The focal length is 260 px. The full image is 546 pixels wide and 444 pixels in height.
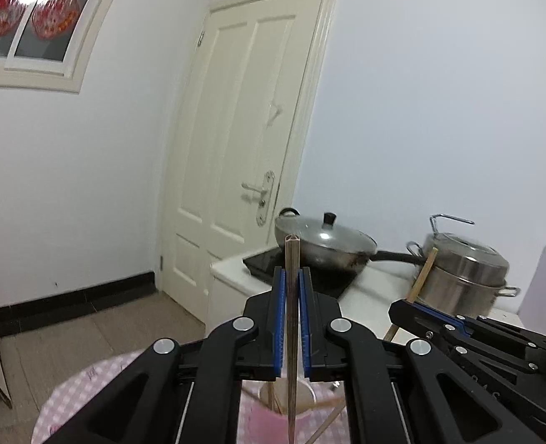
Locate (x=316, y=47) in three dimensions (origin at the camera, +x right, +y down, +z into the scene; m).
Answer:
(0.175, -0.759, 0.927)

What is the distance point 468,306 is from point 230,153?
1169 mm

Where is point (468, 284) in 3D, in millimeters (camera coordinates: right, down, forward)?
(448, 152, 460)

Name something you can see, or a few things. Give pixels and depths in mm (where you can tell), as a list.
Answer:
- dark chopstick (291,370)
- cream door (244,141): 1190 mm
- pink cup (266,422): 260 mm
- pale chopstick (425,270)
- pink checked table (82,403)

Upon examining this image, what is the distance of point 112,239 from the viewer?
1409 millimetres

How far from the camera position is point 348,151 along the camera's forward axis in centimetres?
92.7

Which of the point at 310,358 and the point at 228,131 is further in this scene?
the point at 228,131

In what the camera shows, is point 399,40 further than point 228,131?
No

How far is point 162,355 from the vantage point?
65 mm

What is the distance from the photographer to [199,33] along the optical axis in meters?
1.300

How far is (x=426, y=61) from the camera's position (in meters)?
0.708

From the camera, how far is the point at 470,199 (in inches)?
27.70

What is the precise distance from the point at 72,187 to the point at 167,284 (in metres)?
0.925

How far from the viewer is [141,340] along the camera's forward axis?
3.957ft

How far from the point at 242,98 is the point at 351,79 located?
1.810 ft

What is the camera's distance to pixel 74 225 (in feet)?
3.806

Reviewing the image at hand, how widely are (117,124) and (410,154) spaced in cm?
148.2

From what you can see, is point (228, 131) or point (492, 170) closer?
point (492, 170)
